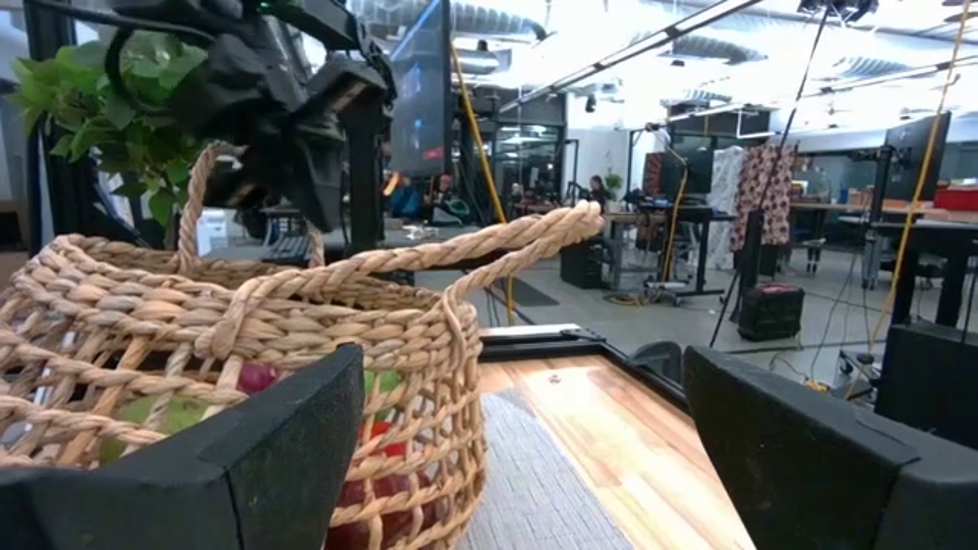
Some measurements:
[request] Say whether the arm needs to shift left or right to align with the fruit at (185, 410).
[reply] The answer is left.
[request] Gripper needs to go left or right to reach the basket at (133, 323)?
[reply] Left for the basket at (133, 323).
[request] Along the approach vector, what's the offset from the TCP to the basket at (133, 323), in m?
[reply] About 0.094 metres.
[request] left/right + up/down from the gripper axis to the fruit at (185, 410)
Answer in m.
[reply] To line the gripper up with the fruit at (185, 410) in its own frame, it should move 0.135 metres left and 0.067 metres down.
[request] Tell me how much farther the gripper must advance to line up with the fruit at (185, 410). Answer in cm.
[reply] Something like 7.4 centimetres.
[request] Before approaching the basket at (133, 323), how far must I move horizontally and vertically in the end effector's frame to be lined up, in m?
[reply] Move the gripper 0.163 metres left and 0.037 metres down.
